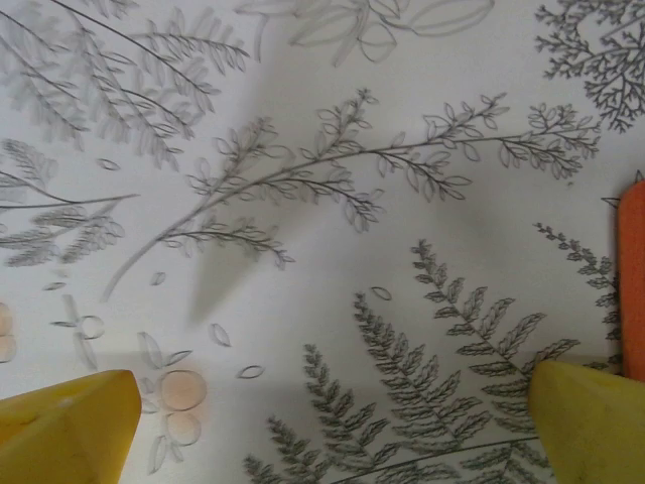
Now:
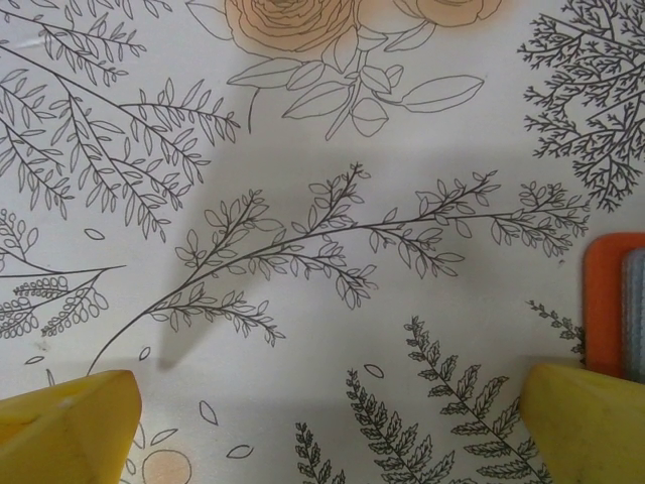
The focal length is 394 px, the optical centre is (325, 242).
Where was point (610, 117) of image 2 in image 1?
[625, 35]
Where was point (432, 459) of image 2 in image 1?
[438, 378]
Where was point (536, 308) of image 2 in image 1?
[544, 230]
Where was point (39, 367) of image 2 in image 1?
[60, 293]
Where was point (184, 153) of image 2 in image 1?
[195, 83]
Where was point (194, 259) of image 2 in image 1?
[205, 187]
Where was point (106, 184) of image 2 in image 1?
[119, 115]
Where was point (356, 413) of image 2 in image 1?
[364, 335]
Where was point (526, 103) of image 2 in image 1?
[538, 23]
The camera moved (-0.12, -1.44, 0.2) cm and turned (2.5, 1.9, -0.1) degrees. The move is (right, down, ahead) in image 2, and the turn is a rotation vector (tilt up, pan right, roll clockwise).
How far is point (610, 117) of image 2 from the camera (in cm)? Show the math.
Same point in image 1: (625, 35)
Lens distortion: small
Corrected for the turn = (625, 35) rotated by (-2.5, -1.9, 0.1) degrees = (599, 62)
Disparity in y = 62 - 117 = -55 px
Pixels from centre = 62 - 242 = -180 px
Depth = (focal length * move down - pixels from centre * move ahead) / disparity = (394 * (-1.44) - (-180) * 0.2) / (-55) = (-567.36 - (-36)) / (-55) = -531.36 / (-55) = 9.7 cm
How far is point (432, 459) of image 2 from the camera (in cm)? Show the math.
Same point in image 1: (438, 378)
Lens distortion: small
Corrected for the turn = (438, 378) rotated by (-2.5, -1.9, 0.1) degrees = (425, 396)
Disparity in y = 396 - 459 = -63 px
Pixels from centre = 396 - 242 = 154 px
Depth = (focal length * move down - pixels from centre * move ahead) / disparity = (394 * (-1.44) - 154 * 0.2) / (-63) = (-567.36 - 30.8) / (-63) = -598.16 / (-63) = 9.5 cm
